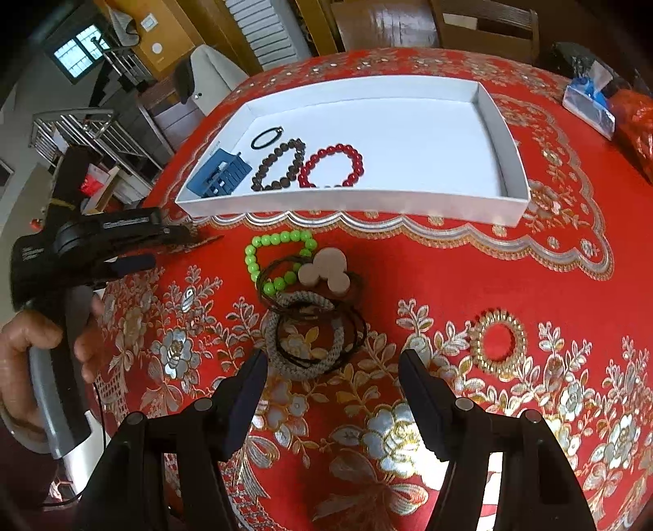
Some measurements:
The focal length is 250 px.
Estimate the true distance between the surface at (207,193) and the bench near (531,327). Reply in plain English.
Straight-line distance, the surface at (207,193) to the bench near (531,327): 30.4 cm.

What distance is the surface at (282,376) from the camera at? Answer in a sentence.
From the viewpoint of this photo, the surface at (282,376) is 16.4 cm away.

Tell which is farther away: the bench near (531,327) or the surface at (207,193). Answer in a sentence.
Between the bench near (531,327) and the surface at (207,193), the one lying at greater depth is the surface at (207,193).

